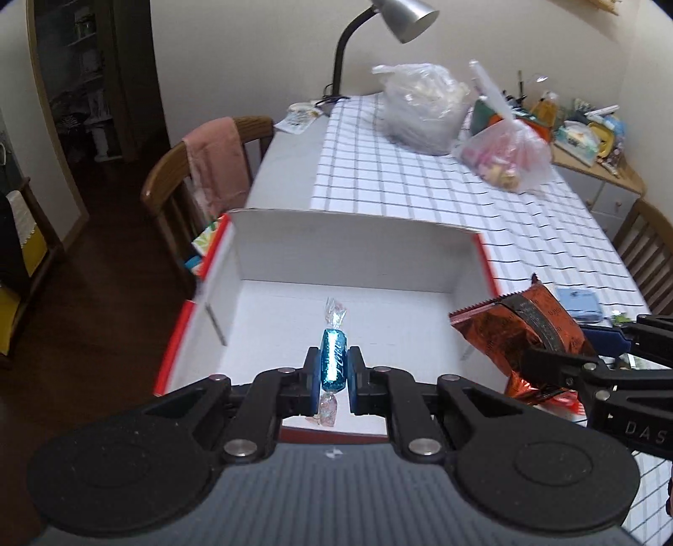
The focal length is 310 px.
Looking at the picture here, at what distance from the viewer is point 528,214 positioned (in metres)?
0.549

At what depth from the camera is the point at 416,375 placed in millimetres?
322

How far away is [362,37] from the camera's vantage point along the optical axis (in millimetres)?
768

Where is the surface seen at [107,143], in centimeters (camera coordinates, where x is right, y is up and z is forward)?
(-208.2, 126.3, 215.1)

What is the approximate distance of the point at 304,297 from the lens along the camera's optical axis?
1.258ft

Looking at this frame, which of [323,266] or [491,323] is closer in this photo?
[491,323]

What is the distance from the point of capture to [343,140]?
68.6cm

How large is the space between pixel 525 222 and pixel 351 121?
49.9cm

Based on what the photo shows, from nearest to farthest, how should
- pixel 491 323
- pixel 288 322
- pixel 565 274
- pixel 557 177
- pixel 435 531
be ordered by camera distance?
pixel 435 531 < pixel 491 323 < pixel 288 322 < pixel 565 274 < pixel 557 177

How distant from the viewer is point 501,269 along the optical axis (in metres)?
0.438

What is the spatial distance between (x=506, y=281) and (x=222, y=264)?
39.0 cm

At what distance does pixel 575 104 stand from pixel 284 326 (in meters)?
1.359

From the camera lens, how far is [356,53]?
81.2 cm

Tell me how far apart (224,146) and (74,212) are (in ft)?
5.188

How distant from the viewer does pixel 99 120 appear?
1.969 metres

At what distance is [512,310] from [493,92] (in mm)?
525

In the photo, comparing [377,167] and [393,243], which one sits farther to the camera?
[377,167]

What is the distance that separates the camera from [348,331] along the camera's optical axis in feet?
1.170

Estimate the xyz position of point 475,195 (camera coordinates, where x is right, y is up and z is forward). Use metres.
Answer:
(0.285, 0.168, 0.570)

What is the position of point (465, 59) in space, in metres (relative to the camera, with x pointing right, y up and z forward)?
(0.445, 0.741, 0.793)

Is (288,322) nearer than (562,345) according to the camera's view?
No

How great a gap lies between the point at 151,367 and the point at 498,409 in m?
1.239

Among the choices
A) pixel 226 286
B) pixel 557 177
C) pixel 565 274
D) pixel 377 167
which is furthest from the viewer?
pixel 557 177
